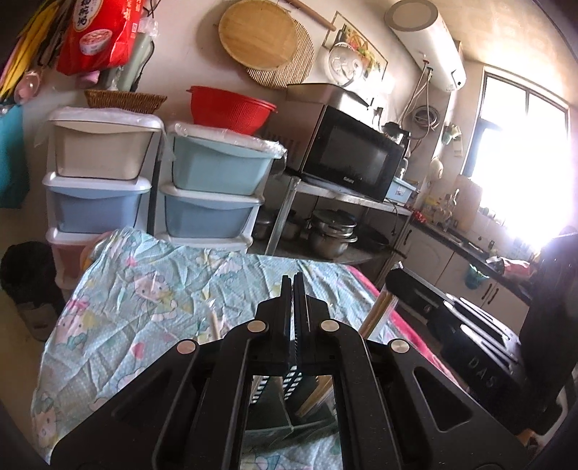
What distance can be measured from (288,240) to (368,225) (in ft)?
2.761

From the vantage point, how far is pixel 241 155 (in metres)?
0.556

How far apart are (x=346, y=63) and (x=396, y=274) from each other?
1.233 m

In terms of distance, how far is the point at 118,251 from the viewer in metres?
0.384

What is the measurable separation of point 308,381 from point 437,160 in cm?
200.7

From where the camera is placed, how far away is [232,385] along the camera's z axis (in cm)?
4.9

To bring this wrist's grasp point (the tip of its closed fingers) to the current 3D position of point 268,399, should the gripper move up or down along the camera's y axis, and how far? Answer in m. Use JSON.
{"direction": "down", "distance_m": 0.140}

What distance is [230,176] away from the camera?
1.966ft

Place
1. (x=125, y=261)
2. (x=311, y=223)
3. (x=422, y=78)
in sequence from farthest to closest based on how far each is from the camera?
(x=422, y=78) > (x=311, y=223) > (x=125, y=261)

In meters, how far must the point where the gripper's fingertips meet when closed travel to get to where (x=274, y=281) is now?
0.414

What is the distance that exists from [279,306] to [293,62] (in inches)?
41.80

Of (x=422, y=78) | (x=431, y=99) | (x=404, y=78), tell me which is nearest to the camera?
(x=422, y=78)

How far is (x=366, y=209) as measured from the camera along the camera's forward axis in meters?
1.714

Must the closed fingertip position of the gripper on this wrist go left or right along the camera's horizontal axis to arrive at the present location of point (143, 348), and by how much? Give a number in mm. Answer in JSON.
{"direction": "left", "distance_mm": 217}

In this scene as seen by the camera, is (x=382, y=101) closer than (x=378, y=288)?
Yes

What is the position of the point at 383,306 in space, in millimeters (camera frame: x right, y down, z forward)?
(68, 54, 142)

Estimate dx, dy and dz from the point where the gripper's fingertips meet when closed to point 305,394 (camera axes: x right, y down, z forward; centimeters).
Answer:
(2.1, 16.0, 8.0)

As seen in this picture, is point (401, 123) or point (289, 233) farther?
point (401, 123)

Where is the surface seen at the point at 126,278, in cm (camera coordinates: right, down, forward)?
(-31.7, 9.5, 34.7)

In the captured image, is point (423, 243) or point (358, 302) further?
point (423, 243)

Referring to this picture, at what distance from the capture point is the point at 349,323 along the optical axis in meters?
0.471

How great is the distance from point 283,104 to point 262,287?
2.446 ft

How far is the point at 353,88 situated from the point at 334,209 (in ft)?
2.654

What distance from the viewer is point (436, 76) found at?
1153 mm

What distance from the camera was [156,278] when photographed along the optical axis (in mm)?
390

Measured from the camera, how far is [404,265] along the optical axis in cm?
149.9

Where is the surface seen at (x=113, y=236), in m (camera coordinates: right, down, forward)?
(-0.408, 0.015, 0.404)
